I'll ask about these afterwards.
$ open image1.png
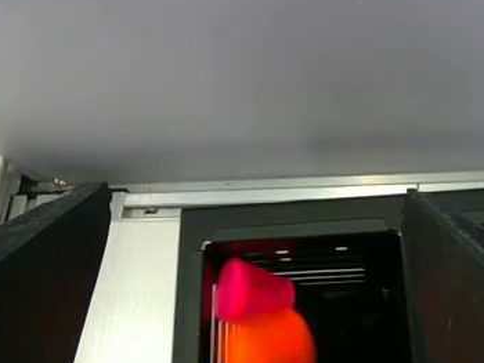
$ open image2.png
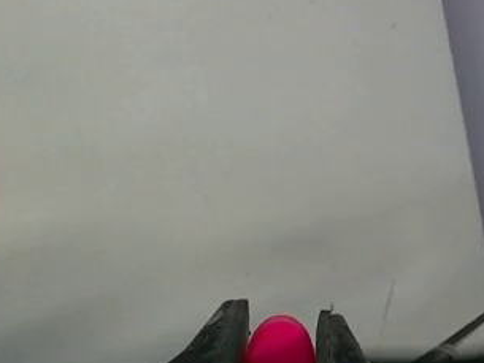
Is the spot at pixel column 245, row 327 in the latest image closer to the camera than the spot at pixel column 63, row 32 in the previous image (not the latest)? yes
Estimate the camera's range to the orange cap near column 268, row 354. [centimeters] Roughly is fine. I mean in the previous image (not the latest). 21 cm
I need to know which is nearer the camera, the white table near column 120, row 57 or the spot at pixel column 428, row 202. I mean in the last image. the white table near column 120, row 57
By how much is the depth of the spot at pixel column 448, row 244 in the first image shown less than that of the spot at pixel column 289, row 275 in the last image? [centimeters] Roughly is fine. 37 cm
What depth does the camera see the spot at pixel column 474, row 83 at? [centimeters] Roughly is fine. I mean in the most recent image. 76 cm
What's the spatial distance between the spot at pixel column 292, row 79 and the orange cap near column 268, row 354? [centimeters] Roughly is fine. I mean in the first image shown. 15 cm
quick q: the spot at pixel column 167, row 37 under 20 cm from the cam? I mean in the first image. no
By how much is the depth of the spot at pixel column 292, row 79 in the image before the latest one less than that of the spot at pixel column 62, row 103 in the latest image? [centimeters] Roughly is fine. 8 cm
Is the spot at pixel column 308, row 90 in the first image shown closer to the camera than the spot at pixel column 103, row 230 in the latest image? yes
